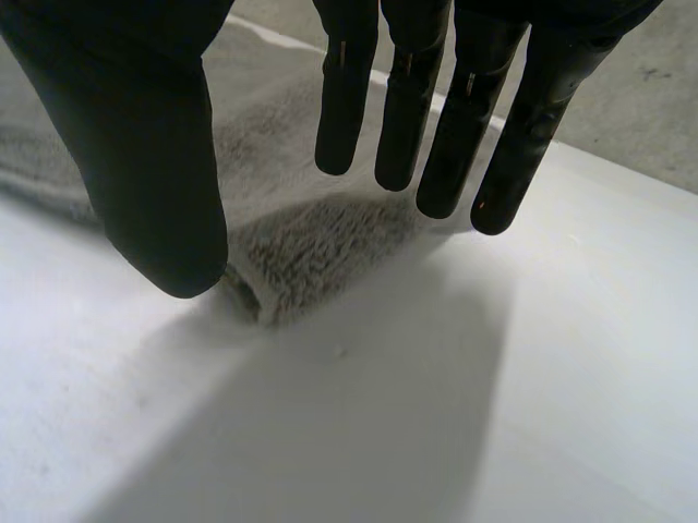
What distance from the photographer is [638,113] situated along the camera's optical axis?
523 mm

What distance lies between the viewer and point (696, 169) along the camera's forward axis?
1.708ft

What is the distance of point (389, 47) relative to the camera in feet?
2.027

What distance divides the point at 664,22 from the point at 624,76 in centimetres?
6.2

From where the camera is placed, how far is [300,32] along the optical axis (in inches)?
26.24

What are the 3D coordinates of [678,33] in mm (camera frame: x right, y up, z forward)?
(375, 253, 479)

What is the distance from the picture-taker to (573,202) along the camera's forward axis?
0.446 m

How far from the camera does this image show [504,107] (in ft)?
1.915

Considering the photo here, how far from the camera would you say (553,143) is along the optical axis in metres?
0.558

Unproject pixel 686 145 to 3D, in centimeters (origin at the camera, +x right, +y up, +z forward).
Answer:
(41.4, 13.7, 51.5)

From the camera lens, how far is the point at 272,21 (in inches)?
26.72

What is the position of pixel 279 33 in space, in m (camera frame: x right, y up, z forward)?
(-0.104, 0.358, 0.680)

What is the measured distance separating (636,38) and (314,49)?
0.417 metres

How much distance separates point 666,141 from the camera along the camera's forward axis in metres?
0.522

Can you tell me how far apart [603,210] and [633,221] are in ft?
0.102

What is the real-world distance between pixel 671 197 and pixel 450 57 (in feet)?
1.080
